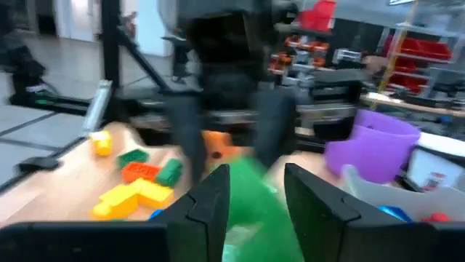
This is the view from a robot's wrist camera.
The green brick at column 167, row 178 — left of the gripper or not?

yep

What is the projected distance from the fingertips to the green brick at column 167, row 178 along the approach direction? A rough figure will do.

Still 23 cm.

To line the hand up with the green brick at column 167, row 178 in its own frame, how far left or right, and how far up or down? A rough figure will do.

The gripper should go 12 cm to the left and 15 cm down.

